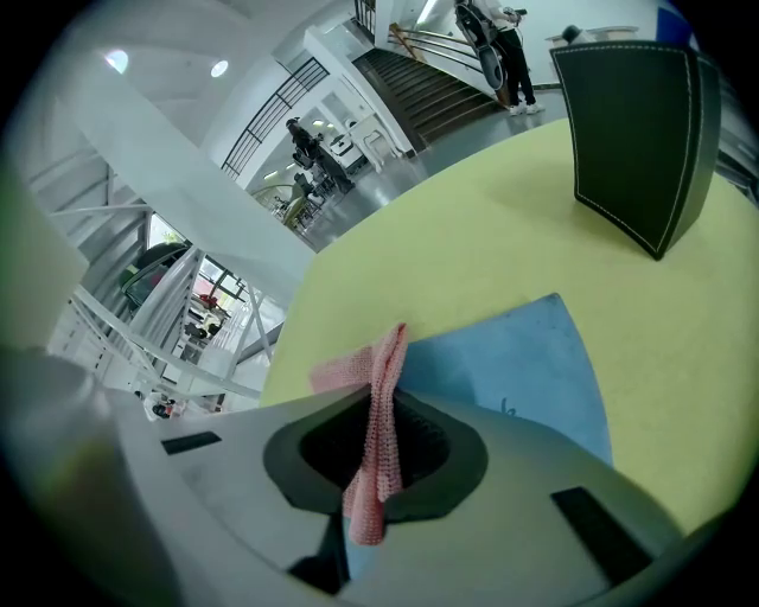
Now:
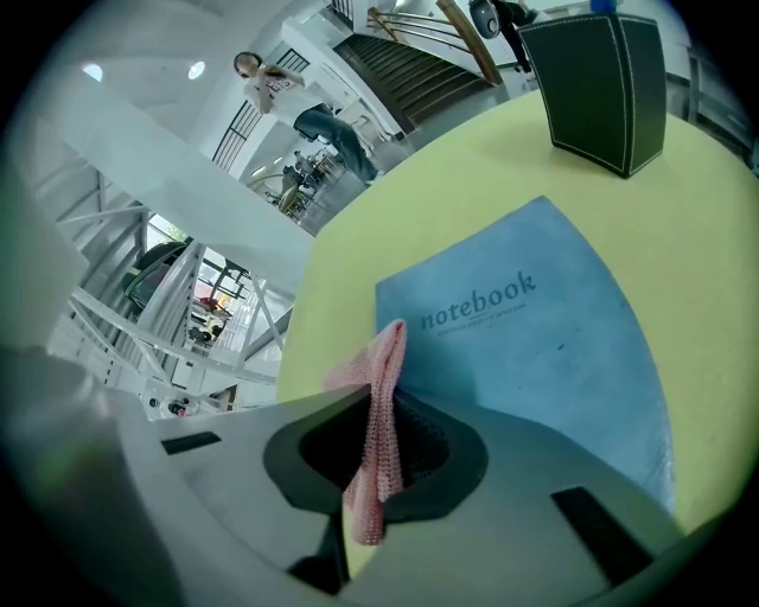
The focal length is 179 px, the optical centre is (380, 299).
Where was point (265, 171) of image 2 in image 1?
[276, 175]
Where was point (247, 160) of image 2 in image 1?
[260, 163]
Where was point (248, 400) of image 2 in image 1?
[235, 405]
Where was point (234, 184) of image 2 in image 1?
[238, 192]
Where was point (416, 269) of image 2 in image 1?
hidden
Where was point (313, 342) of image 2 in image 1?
[291, 389]
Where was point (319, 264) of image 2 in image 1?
[308, 298]
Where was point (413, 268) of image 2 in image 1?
hidden
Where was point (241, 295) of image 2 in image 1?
[240, 297]
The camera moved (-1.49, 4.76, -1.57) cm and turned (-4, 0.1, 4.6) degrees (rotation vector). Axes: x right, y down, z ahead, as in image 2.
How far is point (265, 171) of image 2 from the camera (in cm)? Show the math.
Match in image 1: (276, 175)
Lens distortion: too large to triangulate
Depth ≈ 447.8 cm
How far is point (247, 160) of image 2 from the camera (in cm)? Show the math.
Match in image 1: (260, 163)
Lens distortion: too large to triangulate
Depth ≈ 398.3 cm
